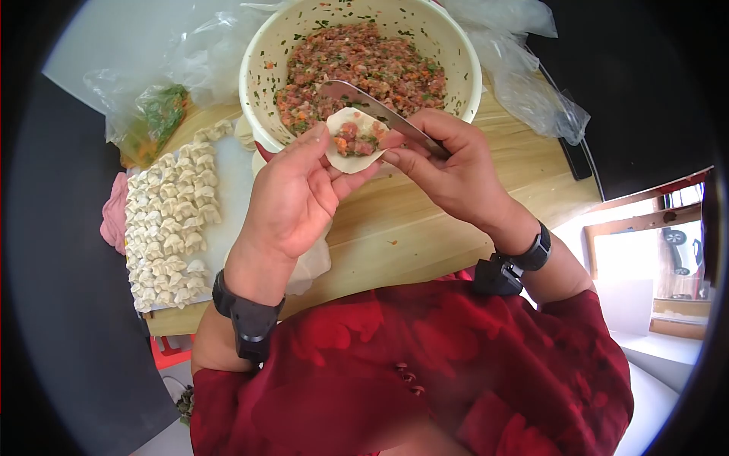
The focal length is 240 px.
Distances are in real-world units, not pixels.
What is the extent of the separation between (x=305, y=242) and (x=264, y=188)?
0.195ft

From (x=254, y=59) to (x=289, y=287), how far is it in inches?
13.15

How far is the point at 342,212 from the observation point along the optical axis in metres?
0.340

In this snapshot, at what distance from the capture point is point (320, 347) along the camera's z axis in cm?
20.6

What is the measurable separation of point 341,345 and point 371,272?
0.144 metres

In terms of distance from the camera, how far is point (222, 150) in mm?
349

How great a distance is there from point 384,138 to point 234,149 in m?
0.297

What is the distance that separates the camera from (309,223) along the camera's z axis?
0.198 m

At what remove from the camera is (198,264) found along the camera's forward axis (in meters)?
0.302

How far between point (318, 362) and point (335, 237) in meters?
0.188

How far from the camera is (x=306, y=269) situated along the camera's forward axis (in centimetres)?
32.1

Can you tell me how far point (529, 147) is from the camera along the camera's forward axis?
34.1cm

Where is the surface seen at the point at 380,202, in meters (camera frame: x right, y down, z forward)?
(0.025, -0.038, 0.344)

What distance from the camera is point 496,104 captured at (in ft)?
1.151

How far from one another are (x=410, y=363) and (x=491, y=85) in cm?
48.9

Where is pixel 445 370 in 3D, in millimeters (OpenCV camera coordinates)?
(73, 128, 173)

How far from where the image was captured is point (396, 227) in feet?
1.121

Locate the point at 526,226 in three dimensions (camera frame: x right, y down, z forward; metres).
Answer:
(0.157, -0.002, 0.186)
